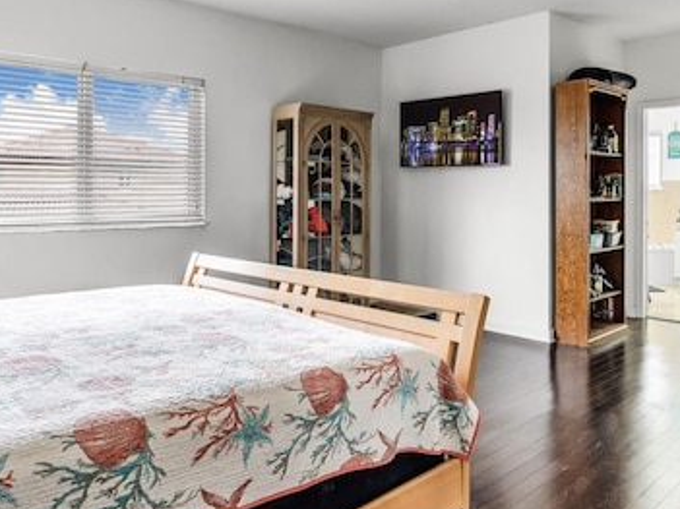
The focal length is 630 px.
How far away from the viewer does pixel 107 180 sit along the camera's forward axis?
398 cm

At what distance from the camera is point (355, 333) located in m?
2.10

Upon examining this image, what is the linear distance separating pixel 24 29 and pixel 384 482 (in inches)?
127

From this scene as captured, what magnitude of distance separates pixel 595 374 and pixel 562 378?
247 millimetres

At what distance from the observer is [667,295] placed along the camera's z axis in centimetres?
679

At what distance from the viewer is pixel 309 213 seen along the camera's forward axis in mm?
4782

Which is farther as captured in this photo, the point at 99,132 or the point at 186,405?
the point at 99,132

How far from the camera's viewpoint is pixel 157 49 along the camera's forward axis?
4102mm

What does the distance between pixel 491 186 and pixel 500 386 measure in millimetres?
1845

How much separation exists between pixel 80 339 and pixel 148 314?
0.39m

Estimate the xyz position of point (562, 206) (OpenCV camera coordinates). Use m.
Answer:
(1.66, -0.37, 4.72)

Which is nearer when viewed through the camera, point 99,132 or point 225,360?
point 225,360

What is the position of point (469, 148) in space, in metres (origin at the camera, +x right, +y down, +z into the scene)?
(1.03, -0.86, 5.01)

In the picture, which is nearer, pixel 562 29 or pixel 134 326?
pixel 134 326

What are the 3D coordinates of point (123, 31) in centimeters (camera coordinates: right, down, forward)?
(-140, -144, 392)

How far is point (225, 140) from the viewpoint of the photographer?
451 centimetres

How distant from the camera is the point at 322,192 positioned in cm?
486

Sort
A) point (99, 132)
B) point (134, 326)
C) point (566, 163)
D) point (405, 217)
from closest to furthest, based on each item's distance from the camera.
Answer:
point (134, 326) → point (99, 132) → point (566, 163) → point (405, 217)

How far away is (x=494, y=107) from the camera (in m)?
4.84

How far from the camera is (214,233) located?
452cm

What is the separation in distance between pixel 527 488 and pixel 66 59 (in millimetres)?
3362

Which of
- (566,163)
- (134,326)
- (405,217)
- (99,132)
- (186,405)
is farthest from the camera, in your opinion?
(405,217)

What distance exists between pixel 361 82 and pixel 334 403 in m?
4.30
